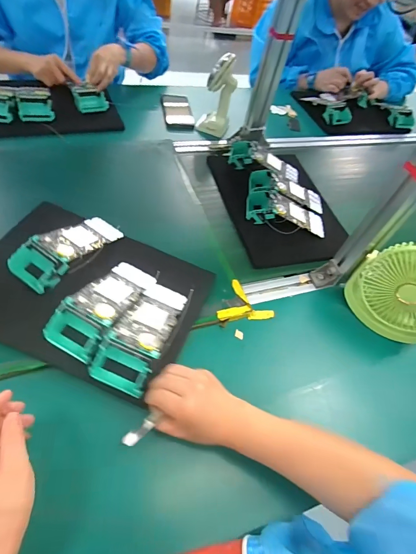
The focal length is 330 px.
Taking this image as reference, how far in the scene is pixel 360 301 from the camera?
23.36 inches

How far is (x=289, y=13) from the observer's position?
2.140ft

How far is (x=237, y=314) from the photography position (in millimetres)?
547

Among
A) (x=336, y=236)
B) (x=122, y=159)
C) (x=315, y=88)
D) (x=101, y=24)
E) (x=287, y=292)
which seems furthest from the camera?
(x=315, y=88)

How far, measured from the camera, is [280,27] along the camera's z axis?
0.674 m

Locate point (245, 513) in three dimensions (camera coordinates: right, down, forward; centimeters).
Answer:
(5.6, 35.5, 49.1)

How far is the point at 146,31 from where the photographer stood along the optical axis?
963 millimetres

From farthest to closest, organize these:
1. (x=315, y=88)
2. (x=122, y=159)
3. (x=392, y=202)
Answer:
(x=315, y=88) → (x=122, y=159) → (x=392, y=202)

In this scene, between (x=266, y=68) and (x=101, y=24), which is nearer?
(x=266, y=68)

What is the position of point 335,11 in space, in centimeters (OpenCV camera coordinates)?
(44.5, -92.4, 114.3)

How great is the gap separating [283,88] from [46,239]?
1040 millimetres

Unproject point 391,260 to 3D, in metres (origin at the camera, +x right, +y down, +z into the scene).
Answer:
(0.295, -0.027, 0.528)

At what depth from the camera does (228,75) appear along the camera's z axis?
78.4cm

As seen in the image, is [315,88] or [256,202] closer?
[256,202]

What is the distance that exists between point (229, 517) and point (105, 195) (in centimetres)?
77.5

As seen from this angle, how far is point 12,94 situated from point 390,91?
1.241 metres

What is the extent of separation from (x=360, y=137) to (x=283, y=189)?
665 mm

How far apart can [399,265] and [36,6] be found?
1101 mm

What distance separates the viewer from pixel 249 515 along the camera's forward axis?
48.9 cm

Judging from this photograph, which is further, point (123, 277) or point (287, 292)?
point (287, 292)

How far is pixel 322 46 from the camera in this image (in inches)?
47.21

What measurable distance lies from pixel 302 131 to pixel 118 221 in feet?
2.052

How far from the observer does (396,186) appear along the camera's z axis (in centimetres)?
48.1
